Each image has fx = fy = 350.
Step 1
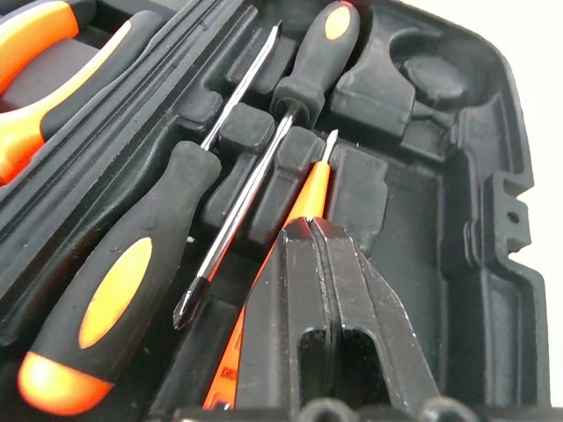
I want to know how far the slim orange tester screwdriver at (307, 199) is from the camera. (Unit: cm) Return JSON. {"value_cm": 11.8}
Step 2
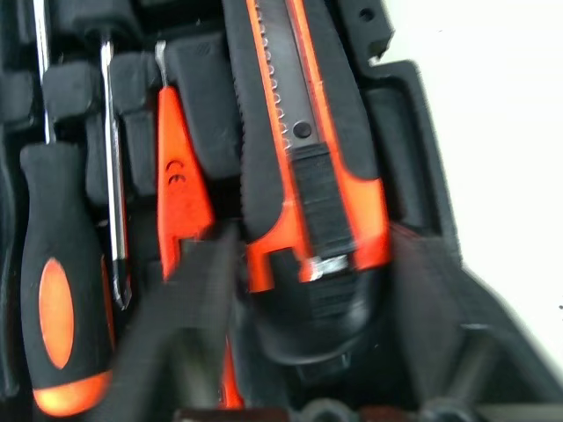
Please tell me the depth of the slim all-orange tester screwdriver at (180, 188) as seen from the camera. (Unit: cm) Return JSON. {"value_cm": 10.9}
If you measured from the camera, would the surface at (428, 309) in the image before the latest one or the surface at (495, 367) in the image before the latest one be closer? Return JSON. {"value": "surface at (495, 367) in the image before the latest one"}
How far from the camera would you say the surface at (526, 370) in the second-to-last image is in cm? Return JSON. {"value_cm": 9.8}
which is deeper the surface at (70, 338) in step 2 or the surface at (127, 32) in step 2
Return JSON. {"value": "surface at (127, 32) in step 2"}
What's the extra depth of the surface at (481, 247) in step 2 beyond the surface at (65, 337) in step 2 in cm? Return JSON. {"value_cm": 2.4}
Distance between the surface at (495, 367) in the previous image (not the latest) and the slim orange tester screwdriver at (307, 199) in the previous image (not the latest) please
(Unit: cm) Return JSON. {"value_cm": 7.5}
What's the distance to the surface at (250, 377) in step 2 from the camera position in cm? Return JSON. {"value_cm": 9.7}
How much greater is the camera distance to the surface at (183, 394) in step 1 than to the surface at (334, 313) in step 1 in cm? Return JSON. {"value_cm": 2.9}
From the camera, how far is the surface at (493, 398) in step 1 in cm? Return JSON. {"value_cm": 9.5}
